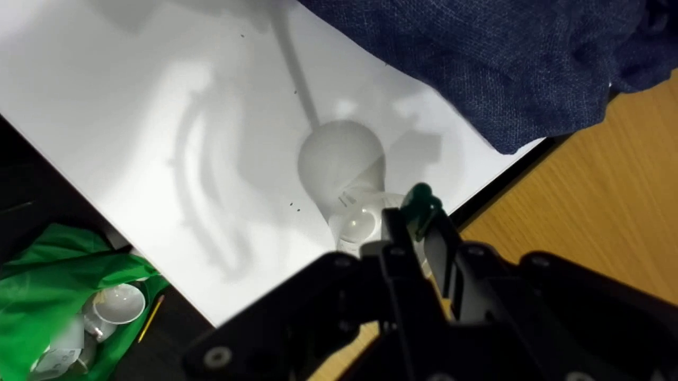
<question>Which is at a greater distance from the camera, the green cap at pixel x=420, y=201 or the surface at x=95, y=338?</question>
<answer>The surface at x=95, y=338 is the more distant one.</answer>
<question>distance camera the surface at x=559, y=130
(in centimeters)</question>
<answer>About 42.3 cm from the camera.</answer>
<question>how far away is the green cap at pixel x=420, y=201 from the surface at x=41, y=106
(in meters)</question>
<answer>It comes to 0.353 m.</answer>
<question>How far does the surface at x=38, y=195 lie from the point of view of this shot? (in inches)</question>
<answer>The depth is 42.1 in.</answer>
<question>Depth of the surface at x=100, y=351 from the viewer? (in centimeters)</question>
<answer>Roughly 104.6 cm.</answer>
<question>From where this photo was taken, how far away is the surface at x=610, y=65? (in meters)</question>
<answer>0.424 m.</answer>
